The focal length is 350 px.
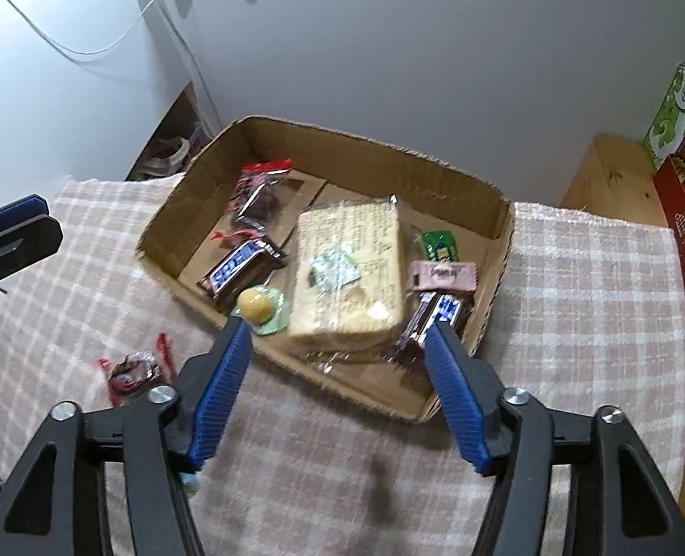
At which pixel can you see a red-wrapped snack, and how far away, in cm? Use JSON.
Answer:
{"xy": [133, 369], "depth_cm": 24.6}

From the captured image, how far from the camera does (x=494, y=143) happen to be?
2.319ft

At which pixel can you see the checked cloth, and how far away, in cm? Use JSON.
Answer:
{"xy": [592, 309], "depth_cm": 23.6}

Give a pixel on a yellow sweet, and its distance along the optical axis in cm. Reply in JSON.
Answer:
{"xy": [254, 304], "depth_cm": 26.3}

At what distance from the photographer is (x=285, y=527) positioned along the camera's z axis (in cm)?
20.7

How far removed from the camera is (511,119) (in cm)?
63.2

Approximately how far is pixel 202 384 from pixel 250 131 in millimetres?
282

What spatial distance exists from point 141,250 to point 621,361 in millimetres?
400

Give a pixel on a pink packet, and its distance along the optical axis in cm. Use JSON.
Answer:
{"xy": [443, 274], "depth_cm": 25.3}

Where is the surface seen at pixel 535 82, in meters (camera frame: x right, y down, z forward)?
(0.380, -0.366, 0.531)

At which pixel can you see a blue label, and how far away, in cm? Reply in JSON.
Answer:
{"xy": [232, 266], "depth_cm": 26.9}

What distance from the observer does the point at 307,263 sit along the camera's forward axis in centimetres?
25.3

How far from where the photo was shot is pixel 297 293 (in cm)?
24.7

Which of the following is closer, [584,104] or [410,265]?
[410,265]

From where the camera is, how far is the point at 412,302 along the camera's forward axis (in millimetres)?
229

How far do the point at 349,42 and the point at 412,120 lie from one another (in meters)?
0.23

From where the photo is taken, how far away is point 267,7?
499mm

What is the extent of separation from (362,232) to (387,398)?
0.388 ft

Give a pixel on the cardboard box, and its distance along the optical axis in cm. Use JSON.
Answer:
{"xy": [333, 142], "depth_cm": 27.5}

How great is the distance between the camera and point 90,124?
1.489ft

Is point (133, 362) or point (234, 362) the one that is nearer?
point (234, 362)

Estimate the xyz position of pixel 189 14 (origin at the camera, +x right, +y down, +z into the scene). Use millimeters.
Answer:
(-314, -524, 516)

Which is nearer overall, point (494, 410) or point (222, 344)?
point (494, 410)
